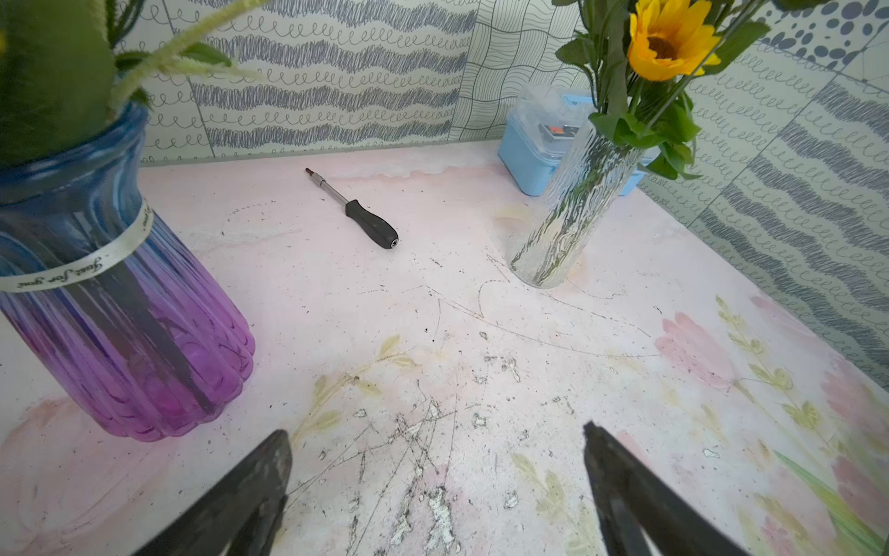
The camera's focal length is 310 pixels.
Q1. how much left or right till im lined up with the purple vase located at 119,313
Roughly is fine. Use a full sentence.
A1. To line the gripper up with the purple vase located at 119,313, it needs to move 163 mm left.

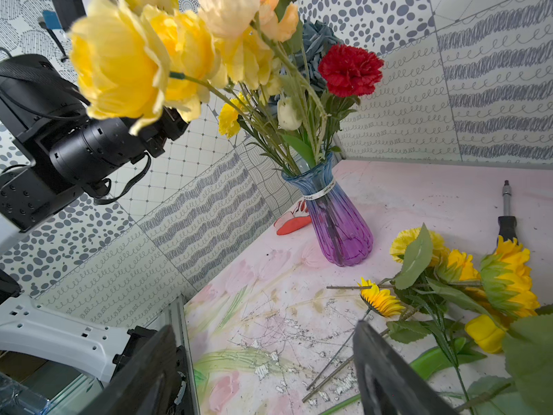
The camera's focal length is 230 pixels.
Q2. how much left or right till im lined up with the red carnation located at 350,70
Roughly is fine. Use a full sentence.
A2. To line the gripper up with the red carnation located at 350,70, it needs to move 98 mm right.

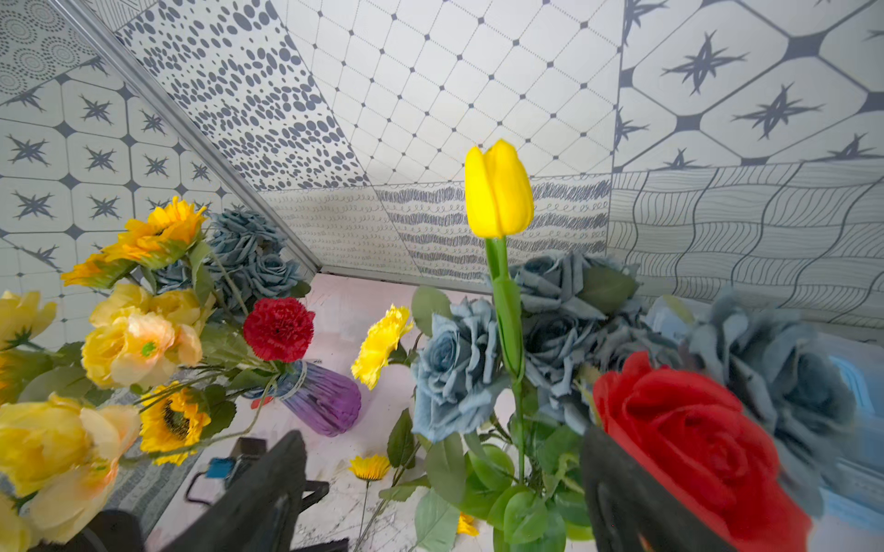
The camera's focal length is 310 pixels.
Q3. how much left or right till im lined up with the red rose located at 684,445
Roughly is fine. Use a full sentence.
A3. To line the gripper up with the red rose located at 684,445, it needs to move 90 mm right.

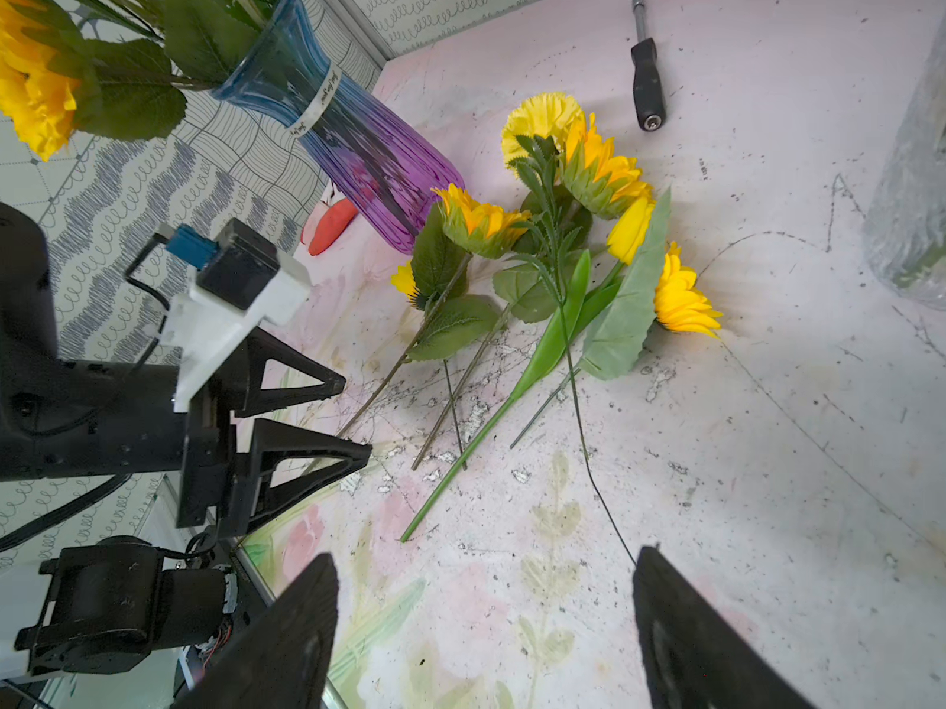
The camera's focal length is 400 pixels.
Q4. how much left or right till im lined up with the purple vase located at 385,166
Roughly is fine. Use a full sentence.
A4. To line the gripper up with the purple vase located at 385,166, it needs to move 89 mm left.

